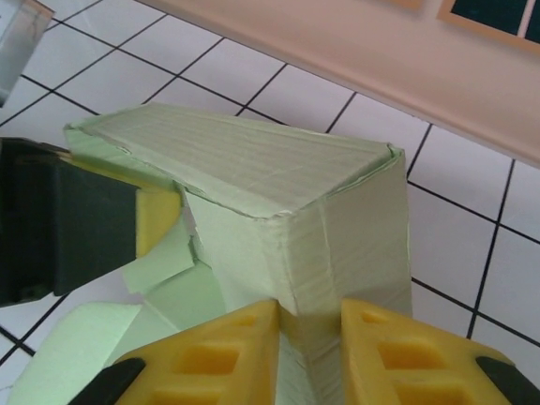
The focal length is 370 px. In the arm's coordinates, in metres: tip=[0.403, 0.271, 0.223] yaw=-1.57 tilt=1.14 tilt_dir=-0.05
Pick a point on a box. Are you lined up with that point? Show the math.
Box: at (282, 180)
Where the gripper would land if lowered vertically: (307, 320)
Error right in the image ≈ -0.008 m
Error up in the image ≈ 0.025 m
Image right, in the arm's axes = (cos(yaw), sin(yaw)) = (cos(-1.57), sin(-1.57)) = (0.001, -1.000)
Image up, in the arm's axes = (-sin(yaw), cos(yaw)) = (1.000, 0.001)
Move = error right × image right + error up × image up = -0.008 × (0.001, -1.000) + 0.025 × (1.000, 0.001) = (0.025, 0.008) m
Target = tip + move = (0.403, 0.271) + (0.025, 0.008) = (0.428, 0.279) m
Distance to move = √(0.025² + 0.008²) = 0.026 m
Lined up (within 0.02 m)? 0.026 ≥ 0.02, so no
